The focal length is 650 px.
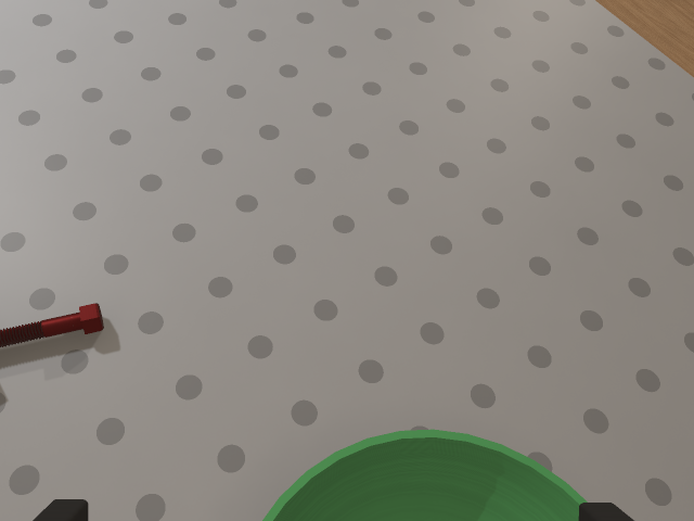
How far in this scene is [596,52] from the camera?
1.430 feet

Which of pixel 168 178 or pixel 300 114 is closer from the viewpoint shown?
pixel 168 178

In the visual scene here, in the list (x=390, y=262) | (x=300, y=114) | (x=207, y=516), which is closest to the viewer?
(x=207, y=516)

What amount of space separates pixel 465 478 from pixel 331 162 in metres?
0.180

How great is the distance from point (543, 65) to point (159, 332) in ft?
0.966

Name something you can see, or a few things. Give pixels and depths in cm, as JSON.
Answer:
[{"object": "bolt", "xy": [48, 328], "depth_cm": 27.2}]

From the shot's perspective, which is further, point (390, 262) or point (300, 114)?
point (300, 114)

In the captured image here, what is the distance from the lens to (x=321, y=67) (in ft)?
1.294

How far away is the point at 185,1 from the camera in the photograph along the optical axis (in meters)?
0.411

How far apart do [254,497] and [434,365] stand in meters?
0.100

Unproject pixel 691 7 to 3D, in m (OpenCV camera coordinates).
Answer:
(0.818, -0.603, 1.593)

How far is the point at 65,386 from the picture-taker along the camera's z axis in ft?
0.885

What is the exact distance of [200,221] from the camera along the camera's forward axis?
1.061 feet

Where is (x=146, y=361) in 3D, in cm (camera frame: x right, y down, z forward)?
(-8.8, 4.5, 28.1)

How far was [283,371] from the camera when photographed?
11.32 inches

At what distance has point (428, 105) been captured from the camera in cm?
38.9

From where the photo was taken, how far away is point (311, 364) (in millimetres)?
291

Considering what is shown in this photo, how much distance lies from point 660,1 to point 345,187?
1.560m
